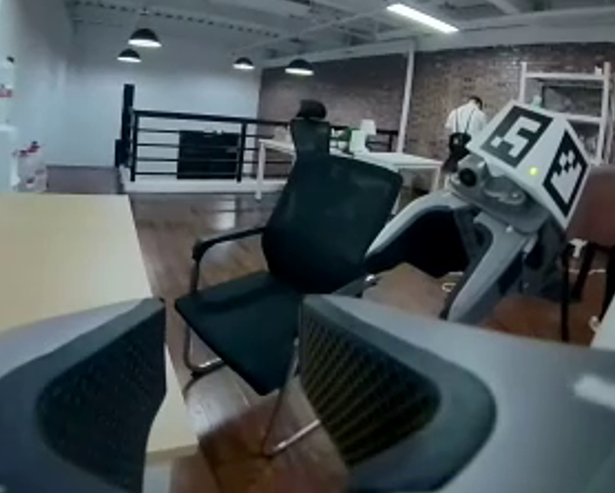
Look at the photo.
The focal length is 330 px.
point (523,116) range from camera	26.7 centimeters
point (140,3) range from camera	309.6 centimeters
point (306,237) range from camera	124.9 centimeters
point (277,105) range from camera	461.1 centimeters
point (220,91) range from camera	429.4 centimeters
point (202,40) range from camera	387.0 centimeters
